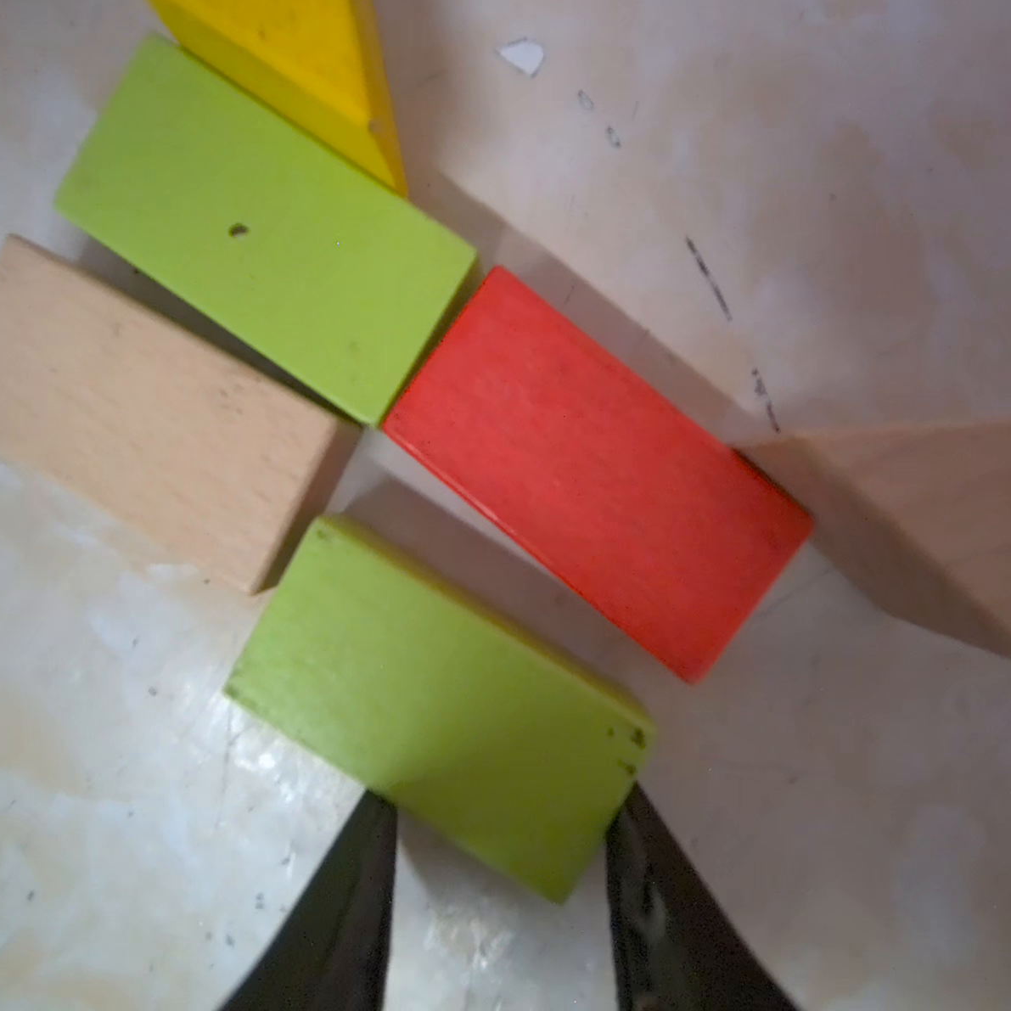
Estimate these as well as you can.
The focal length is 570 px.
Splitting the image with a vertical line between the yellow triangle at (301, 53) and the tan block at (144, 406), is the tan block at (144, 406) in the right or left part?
Left

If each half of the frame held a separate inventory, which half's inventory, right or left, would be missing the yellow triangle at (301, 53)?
Right

